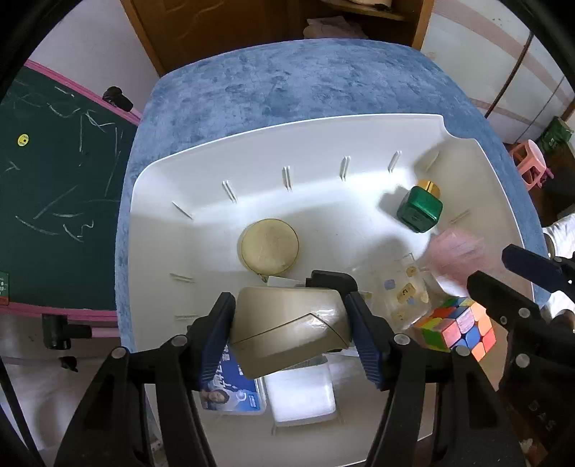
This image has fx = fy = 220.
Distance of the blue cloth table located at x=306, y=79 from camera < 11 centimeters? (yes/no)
no
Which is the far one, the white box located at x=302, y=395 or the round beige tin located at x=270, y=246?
the round beige tin
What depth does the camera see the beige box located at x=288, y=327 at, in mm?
92 millimeters
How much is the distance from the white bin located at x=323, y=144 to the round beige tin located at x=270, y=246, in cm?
9.9 centimeters
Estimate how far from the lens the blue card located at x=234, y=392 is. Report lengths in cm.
14.0 centimeters
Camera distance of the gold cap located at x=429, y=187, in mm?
177 millimeters
